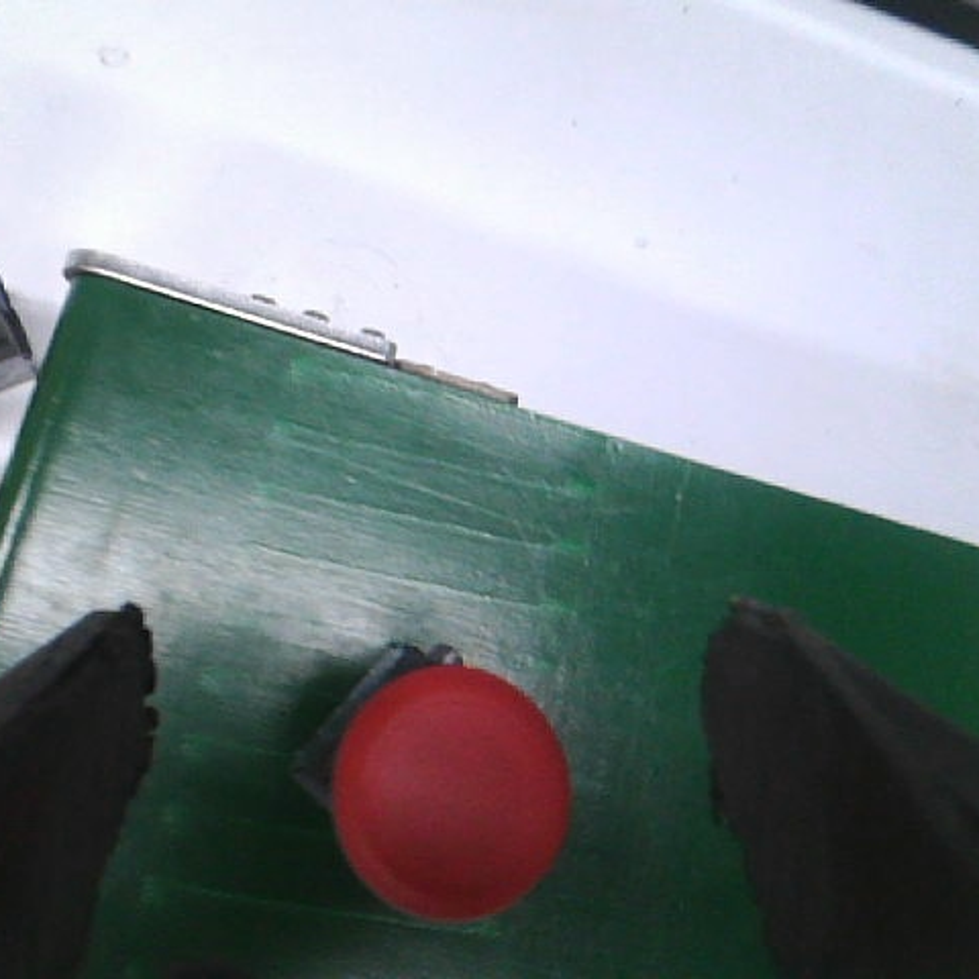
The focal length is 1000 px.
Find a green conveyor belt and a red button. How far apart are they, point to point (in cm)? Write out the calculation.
Green conveyor belt: pixel (392, 531), depth ≈ 23.8 cm
Red button: pixel (451, 792), depth ≈ 16.0 cm
Gap in the image plane ≈ 3.7 cm
Depth gap = 23.8 - 16.0 = 7.8 cm
Total distance = sqrt(gap in the image plane^2 + depth gap^2) = sqrt(3.7^2 + 7.8^2) = 8.6 cm
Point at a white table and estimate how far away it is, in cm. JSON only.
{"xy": [594, 184], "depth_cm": 34.2}
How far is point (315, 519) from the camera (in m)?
0.23
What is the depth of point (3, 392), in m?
0.29
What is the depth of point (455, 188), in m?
0.33
